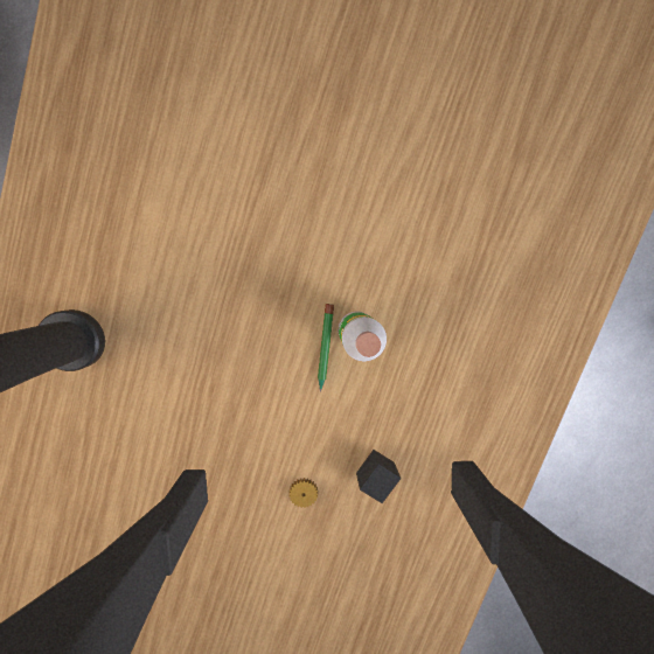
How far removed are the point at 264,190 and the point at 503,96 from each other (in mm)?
368

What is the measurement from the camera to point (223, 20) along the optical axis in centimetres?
48.3

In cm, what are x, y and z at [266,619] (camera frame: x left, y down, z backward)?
(10.4, 50.8, -62.2)

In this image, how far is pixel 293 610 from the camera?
62.1 centimetres

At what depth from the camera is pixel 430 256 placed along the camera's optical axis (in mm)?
541

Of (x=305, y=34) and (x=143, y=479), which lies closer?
(x=305, y=34)

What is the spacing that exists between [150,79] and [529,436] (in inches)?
30.76

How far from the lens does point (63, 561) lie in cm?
59.1

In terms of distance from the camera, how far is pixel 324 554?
1.993 ft

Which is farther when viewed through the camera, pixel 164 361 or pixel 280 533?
pixel 280 533

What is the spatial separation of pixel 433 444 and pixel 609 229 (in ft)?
1.401

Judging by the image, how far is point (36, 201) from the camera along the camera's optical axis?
1.666ft

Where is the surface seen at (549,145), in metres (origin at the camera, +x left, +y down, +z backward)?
(-0.325, -0.266, -0.524)

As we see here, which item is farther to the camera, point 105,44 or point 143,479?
point 143,479

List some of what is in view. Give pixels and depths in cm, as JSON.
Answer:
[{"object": "marker", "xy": [325, 343], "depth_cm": 54.0}, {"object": "gear", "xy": [304, 493], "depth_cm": 58.8}, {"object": "block", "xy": [377, 477], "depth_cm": 53.9}, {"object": "bottle", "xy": [362, 336], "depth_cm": 43.4}]

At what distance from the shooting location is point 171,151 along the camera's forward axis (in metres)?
0.505

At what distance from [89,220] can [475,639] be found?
1.962 metres

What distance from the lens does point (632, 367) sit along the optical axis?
51.82 inches
